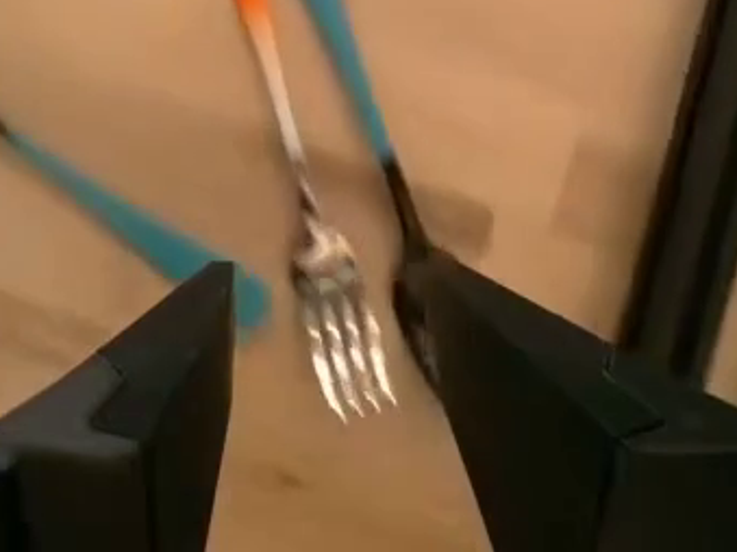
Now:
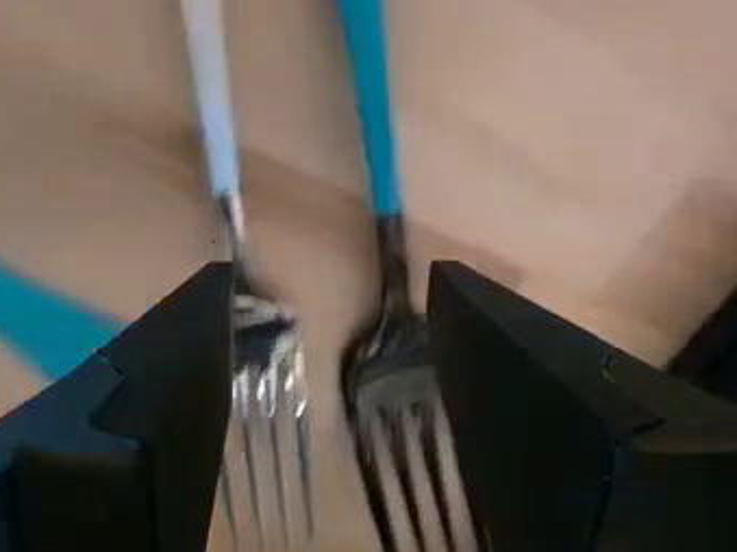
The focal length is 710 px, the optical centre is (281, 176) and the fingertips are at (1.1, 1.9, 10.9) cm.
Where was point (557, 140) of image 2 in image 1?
[484, 122]
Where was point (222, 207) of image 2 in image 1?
[297, 180]
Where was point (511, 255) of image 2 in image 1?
[480, 198]
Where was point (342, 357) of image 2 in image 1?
[392, 287]
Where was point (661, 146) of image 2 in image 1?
[548, 118]
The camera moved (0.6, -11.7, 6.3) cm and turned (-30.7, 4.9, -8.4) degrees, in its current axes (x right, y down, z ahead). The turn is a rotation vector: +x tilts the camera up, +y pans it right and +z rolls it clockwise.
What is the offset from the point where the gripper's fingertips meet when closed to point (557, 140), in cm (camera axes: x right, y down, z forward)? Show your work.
In image 1: (484, 122)
Lens distortion: small
Without the rotation = (484, 122) rotated by (30.7, -4.9, 8.4) degrees = (490, -278)
Disparity in y = -278 - 140 = -418 px
Pixels from centre = -278 - 176 = -454 px
Depth = (focal length · move down - pixels from centre · move ahead) / disparity = (710 · (-11.7) - (-454) · 6.3) / (-418) = (-8307 - (-2860.2)) / (-418) = -5446.8 / (-418) = 13.0 cm
Right of the camera = (x - centre x) · depth / focal length = (557 - 281) · 13.0 / 710 = 5.1 cm
Down from the camera = (y - centre y) · depth / focal length = (140 - 176) · 13.0 / 710 = -0.7 cm
From the fingertips = (right, down, depth) - fingertips = (5.1, -0.7, 13.0) - (1.1, 1.9, 10.9) = (4.0, -2.6, 2.1) cm
Between the fingers? no
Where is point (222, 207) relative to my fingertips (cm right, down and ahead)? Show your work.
In image 1: (297, 180)
Lens distortion: small
Without the rotation = (297, 180) rotated by (30.7, -4.9, 8.4) degrees = (263, -241)
Disparity in y = -241 - 207 = -448 px
Pixels from centre = -241 - 176 = -417 px
Depth = (focal length · move down - pixels from centre · move ahead) / disparity = (710 · (-11.7) - (-417) · 6.3) / (-448) = (-8307 - (-2627.1)) / (-448) = -5679.9 / (-448) = 12.7 cm
Right of the camera = (x - centre x) · depth / focal length = (222 - 281) · 12.7 / 710 = -1.1 cm
Down from the camera = (y - centre y) · depth / focal length = (207 - 176) · 12.7 / 710 = 0.6 cm
From the fingertips = (right, down, depth) - fingertips = (-1.1, 0.6, 12.7) - (1.1, 1.9, 10.9) = (-2.2, -1.3, 1.8) cm
Between the fingers? no
